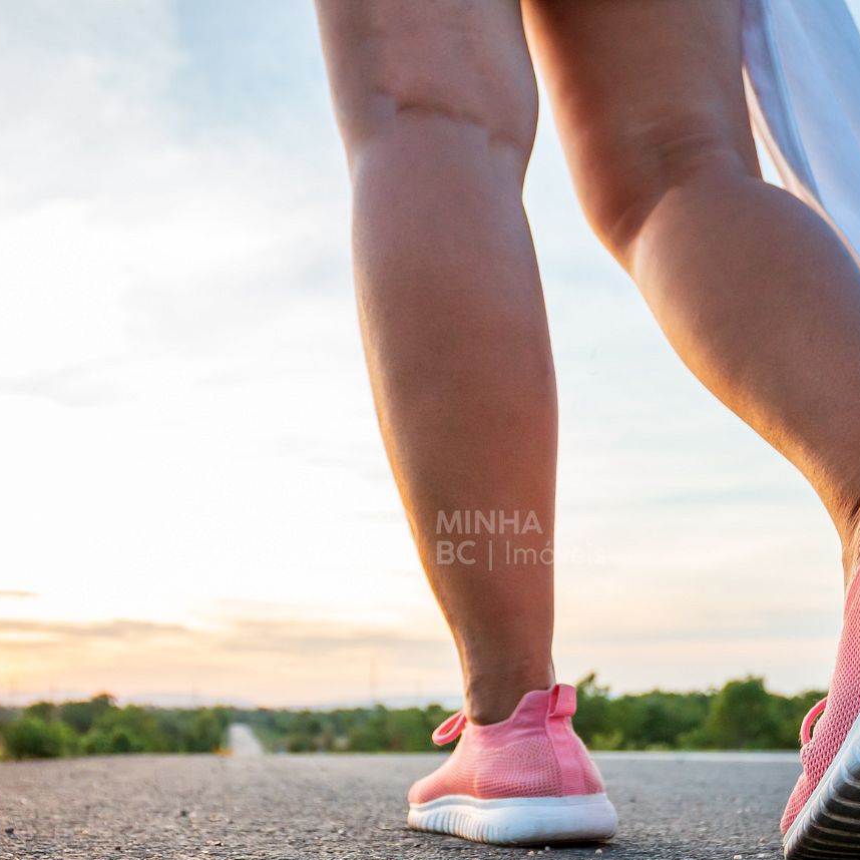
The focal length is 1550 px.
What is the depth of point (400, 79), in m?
0.852
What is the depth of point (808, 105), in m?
1.026
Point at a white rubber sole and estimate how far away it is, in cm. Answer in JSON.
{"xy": [517, 820], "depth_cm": 85.2}
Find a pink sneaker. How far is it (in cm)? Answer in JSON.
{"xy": [515, 780], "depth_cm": 86.8}
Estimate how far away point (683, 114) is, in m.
0.931
